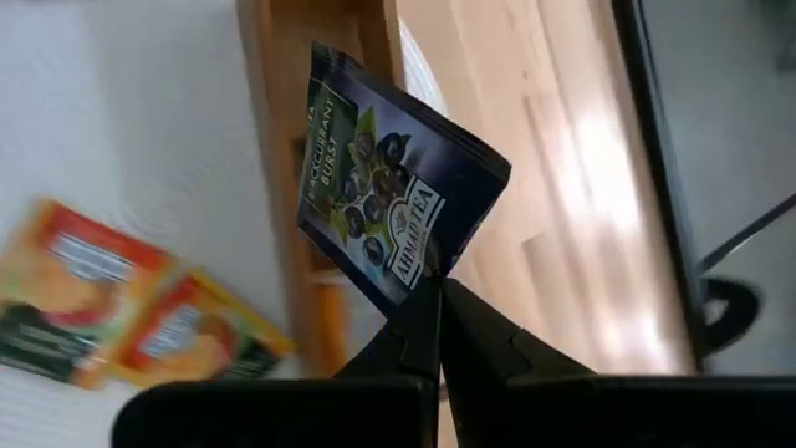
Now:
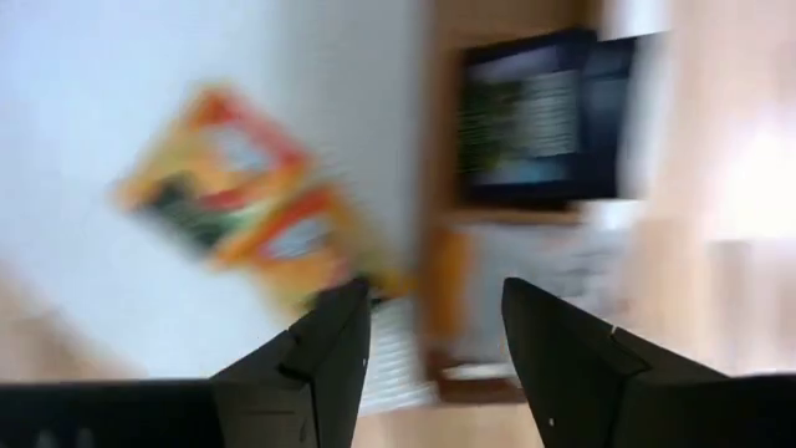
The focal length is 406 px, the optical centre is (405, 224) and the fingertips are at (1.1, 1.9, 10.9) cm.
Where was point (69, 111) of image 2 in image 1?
out of view
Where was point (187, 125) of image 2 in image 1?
[17, 247]
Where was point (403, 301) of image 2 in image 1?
[291, 362]
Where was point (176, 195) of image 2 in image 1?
[18, 324]
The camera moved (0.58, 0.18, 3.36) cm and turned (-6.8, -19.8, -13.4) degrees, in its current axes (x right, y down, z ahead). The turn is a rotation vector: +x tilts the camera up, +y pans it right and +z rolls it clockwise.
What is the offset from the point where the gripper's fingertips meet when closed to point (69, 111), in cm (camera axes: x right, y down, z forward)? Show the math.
In image 1: out of view, so can't triangulate
Depth by eye ≈ 19.5 cm
Right of the camera ≈ -16.4 cm
Down from the camera ≈ -5.5 cm
Offset = (right, down, depth) − fingertips = (-16.4, -5.5, 19.5) − (1.1, 1.9, 10.9) = (-17.5, -7.4, 8.6) cm
Between the fingers? no
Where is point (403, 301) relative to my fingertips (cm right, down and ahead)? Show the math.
In image 1: (291, 362)
Lens distortion: small, but the shift is too small to rely on once the turn is undone
Depth by eye ≈ 23.0 cm
Right of the camera = (x − centre x) × depth ÷ focal length = (403 − 405) × 23.0 ÷ 406 = -0.1 cm
Down from the camera = (y − centre y) × depth ÷ focal length = (301 − 224) × 23.0 ÷ 406 = 4.4 cm
Offset = (right, down, depth) − fingertips = (-0.1, 4.4, 23.0) − (1.1, 1.9, 10.9) = (-1.2, 2.5, 12.1) cm
Between the fingers? no
